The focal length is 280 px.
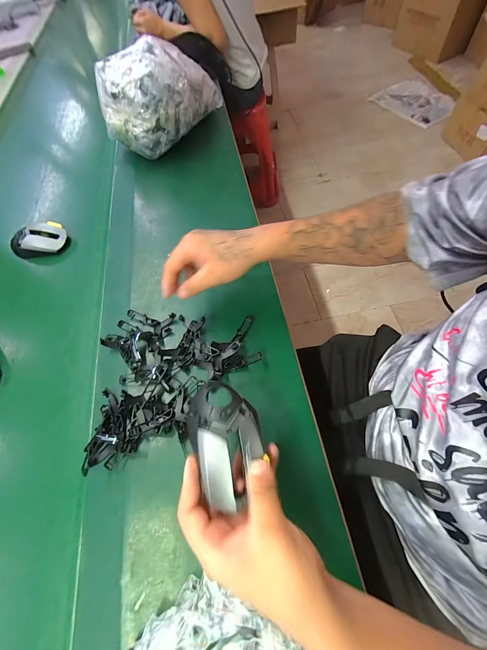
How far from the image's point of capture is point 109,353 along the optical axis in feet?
1.403

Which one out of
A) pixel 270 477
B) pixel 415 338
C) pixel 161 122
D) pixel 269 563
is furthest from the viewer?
pixel 161 122

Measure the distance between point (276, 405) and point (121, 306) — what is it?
29.2 centimetres

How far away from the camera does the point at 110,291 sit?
47.1 centimetres

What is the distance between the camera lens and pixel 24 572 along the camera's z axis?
0.319 m

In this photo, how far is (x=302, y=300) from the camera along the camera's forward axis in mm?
1269

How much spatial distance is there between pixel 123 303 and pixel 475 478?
49.8cm

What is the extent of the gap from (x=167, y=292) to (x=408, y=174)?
1809mm

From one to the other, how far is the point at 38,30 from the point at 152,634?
6.398 feet

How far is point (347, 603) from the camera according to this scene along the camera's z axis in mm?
220

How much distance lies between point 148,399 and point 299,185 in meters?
1.623

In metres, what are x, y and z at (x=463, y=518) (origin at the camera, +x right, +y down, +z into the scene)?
(0.212, 0.187, 0.269)

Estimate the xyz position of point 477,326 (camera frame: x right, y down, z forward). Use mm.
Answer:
(214, 1, 254)

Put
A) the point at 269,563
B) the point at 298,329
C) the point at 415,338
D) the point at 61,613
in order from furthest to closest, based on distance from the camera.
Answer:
1. the point at 298,329
2. the point at 415,338
3. the point at 61,613
4. the point at 269,563

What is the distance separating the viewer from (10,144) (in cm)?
131.8

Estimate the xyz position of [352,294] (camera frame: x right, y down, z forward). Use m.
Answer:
(0.500, -0.140, 1.275)

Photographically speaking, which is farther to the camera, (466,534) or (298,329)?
(298,329)

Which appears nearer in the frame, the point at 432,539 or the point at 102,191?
the point at 432,539

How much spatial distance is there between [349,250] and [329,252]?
0.086 ft

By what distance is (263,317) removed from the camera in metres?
0.447

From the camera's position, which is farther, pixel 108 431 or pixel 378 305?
pixel 378 305

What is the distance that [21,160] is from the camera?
138.5cm

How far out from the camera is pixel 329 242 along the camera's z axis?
0.366m
